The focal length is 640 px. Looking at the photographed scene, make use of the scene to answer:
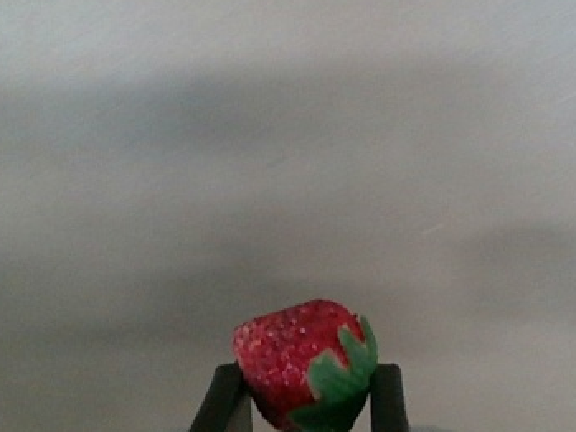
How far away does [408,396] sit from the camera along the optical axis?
25.9 cm

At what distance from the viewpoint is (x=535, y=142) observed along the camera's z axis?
221 millimetres

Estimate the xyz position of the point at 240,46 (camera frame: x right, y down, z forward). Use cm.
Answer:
(-1.8, -6.4, 24.1)

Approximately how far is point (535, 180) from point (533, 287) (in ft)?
0.135

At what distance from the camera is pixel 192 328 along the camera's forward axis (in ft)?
0.908

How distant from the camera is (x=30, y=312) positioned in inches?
11.68

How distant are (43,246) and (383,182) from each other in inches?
5.91

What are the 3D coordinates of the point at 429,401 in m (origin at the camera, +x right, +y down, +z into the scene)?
(0.057, 0.074, 0.257)

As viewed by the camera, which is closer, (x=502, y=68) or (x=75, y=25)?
(x=502, y=68)

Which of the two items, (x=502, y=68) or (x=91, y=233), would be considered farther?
(x=91, y=233)

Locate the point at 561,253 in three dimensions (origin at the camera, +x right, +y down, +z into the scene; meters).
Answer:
(0.101, 0.014, 0.228)

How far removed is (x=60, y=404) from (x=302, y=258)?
13.7 centimetres

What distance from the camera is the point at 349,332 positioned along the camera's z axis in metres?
0.151

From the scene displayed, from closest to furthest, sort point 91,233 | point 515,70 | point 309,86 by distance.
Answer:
point 515,70 → point 309,86 → point 91,233

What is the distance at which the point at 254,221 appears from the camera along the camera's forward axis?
258 millimetres

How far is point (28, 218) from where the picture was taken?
11.21 inches

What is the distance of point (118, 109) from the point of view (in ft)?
0.857

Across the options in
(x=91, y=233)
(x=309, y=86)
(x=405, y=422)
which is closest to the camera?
(x=405, y=422)

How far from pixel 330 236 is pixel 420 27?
87 mm

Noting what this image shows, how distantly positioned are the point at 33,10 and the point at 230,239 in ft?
0.397

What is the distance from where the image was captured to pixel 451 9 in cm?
21.7

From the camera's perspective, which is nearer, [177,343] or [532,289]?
[532,289]

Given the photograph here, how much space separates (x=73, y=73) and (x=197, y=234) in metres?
0.082
